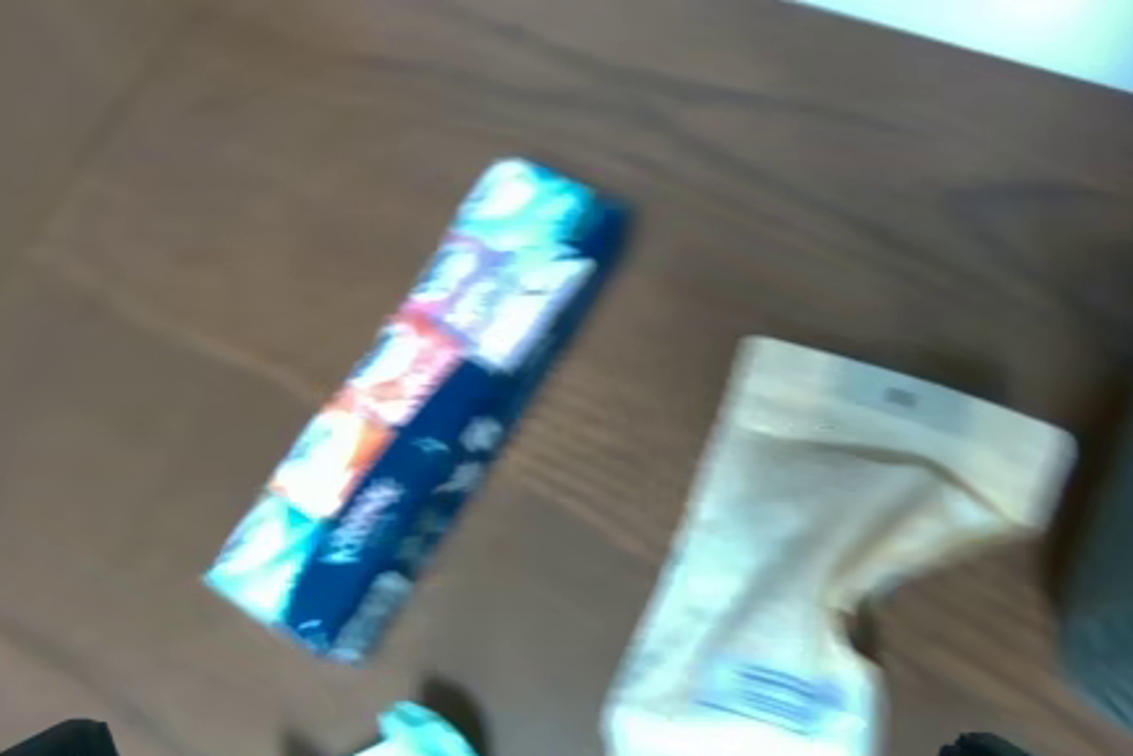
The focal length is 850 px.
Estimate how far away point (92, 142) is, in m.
0.567
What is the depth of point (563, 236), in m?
0.429
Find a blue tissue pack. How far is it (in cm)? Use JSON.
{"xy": [378, 474], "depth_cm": 40.1}
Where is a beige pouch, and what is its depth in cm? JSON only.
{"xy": [872, 472], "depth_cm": 38.9}
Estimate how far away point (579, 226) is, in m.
0.431
